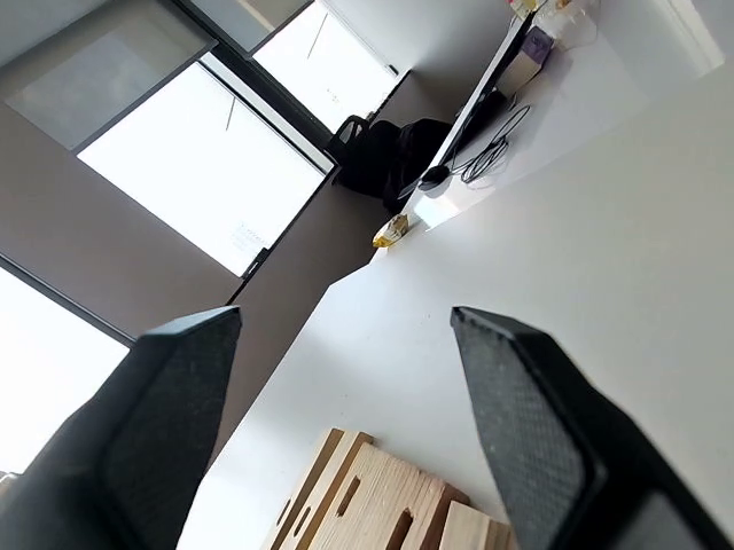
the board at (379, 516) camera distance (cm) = 29.0
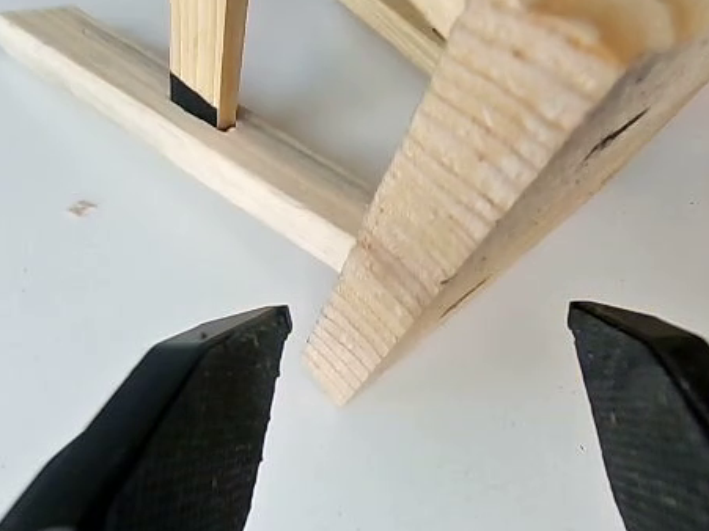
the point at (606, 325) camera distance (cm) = 7.7
